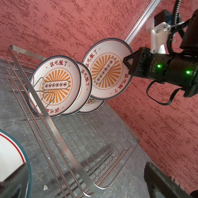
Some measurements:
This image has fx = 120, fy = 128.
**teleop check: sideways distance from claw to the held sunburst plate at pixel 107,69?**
7.6 cm right

